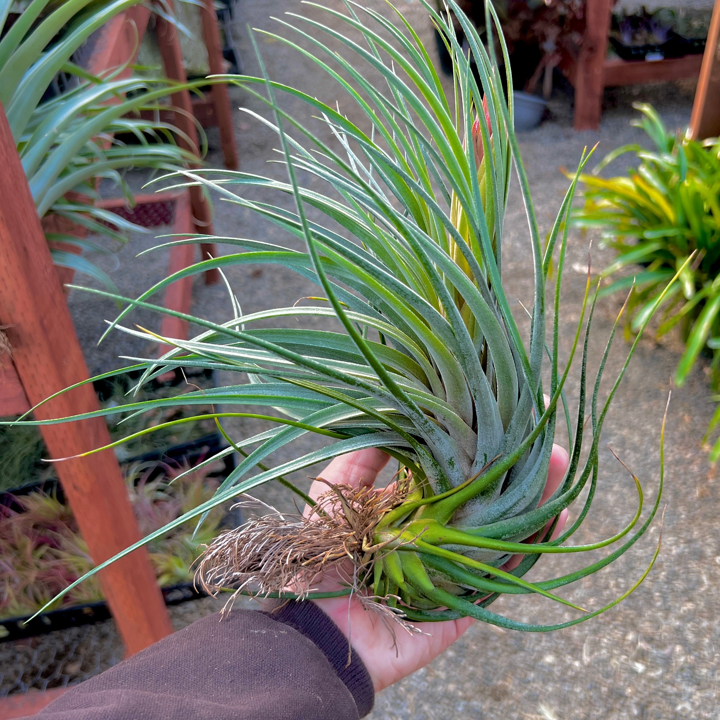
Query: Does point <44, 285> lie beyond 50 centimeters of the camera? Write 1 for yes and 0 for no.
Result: 1
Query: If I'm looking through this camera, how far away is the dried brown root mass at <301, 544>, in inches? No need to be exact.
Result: 23 inches
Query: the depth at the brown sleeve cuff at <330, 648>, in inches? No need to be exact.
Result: 24 inches
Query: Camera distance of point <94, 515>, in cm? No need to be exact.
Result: 71 centimeters
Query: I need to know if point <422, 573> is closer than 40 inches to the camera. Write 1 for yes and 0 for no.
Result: 1
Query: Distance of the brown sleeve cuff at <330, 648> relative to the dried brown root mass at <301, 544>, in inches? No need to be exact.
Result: 3 inches
